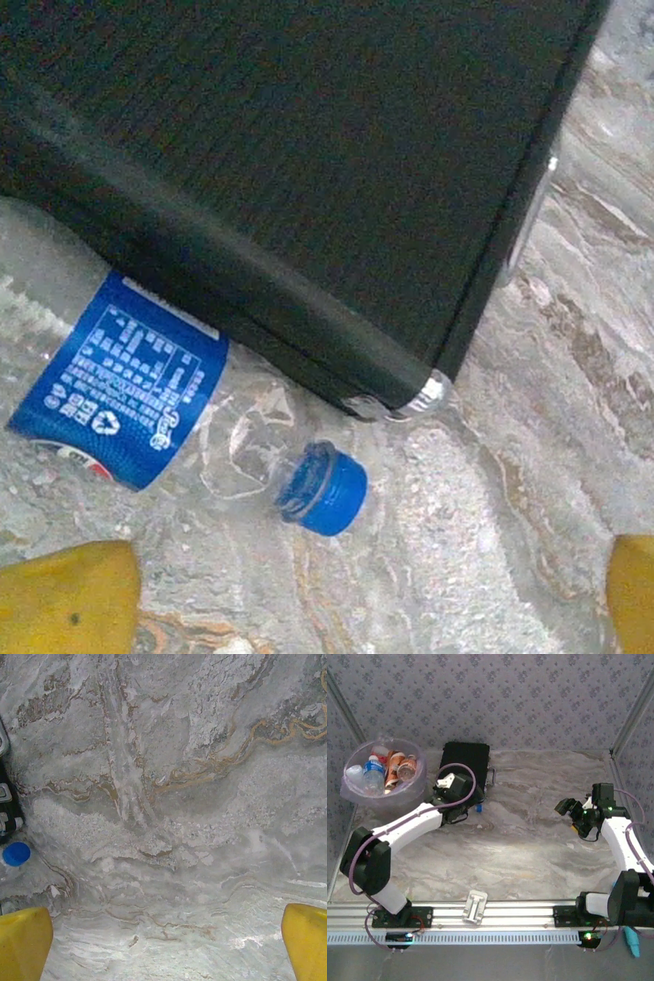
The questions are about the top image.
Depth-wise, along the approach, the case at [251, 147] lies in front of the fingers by 12.0 centimeters.
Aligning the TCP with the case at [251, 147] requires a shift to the left.
